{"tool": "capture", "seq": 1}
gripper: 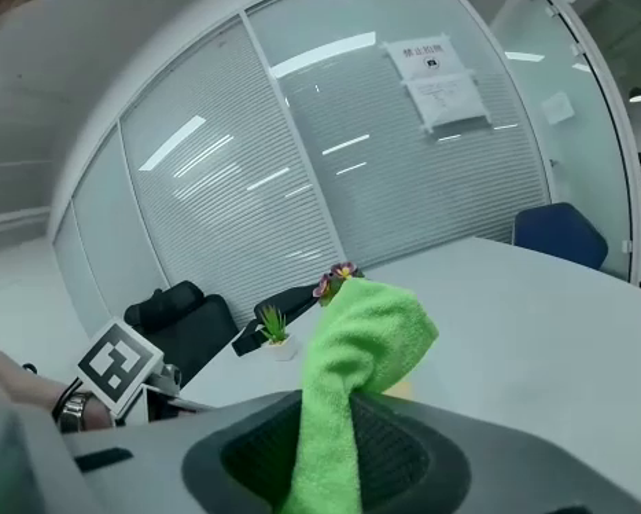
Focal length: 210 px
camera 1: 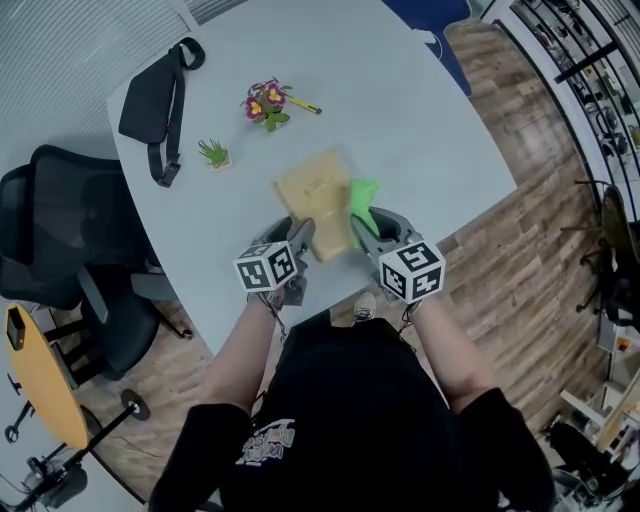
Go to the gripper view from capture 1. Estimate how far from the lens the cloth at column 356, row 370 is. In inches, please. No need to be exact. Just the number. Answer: 4
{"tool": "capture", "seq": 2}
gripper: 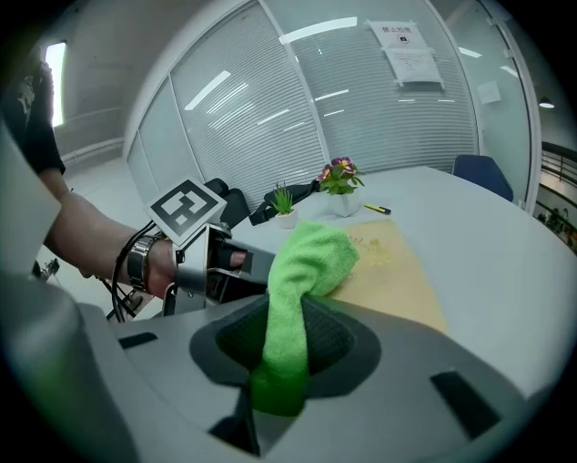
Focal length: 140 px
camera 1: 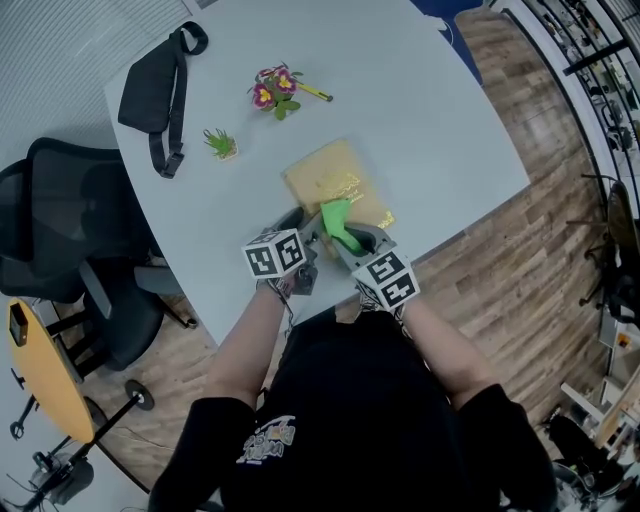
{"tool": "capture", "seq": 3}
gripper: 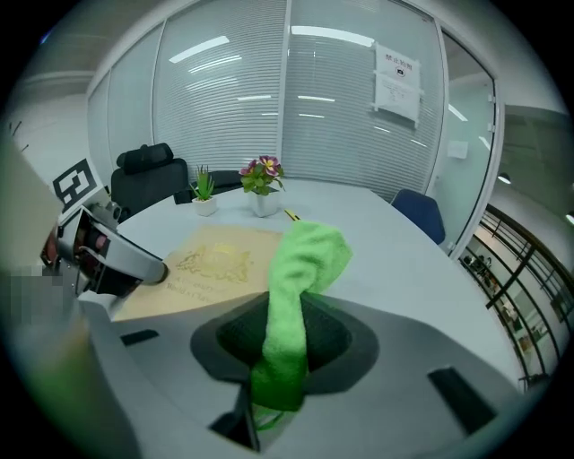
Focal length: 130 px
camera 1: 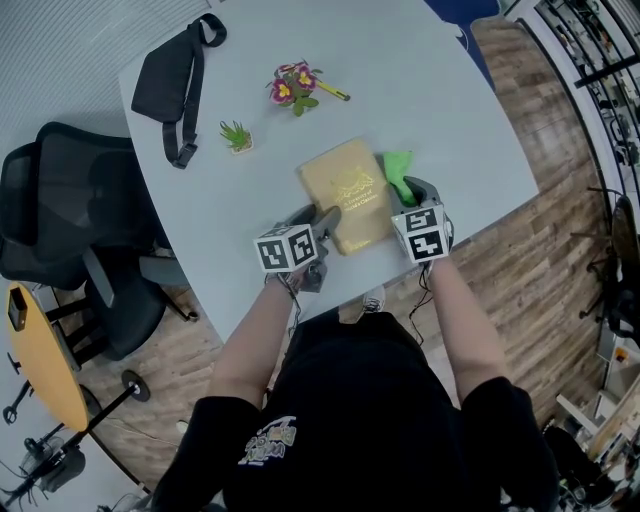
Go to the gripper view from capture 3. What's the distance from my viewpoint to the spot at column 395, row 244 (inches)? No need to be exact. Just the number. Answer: 11
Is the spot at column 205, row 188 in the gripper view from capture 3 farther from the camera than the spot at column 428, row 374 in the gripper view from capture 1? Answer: Yes.
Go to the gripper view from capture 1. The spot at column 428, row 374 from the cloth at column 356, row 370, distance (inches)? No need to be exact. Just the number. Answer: 8
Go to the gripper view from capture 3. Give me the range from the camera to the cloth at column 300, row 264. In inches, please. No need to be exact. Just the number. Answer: 4
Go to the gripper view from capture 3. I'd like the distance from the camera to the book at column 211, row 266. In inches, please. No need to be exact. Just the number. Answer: 6
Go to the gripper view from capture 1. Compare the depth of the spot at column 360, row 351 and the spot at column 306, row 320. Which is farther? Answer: spot at column 306, row 320
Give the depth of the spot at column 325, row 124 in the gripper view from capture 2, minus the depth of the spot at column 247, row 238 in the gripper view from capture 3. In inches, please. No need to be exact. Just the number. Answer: 19
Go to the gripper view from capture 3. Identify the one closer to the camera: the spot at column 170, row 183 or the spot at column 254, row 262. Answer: spot at column 254, row 262
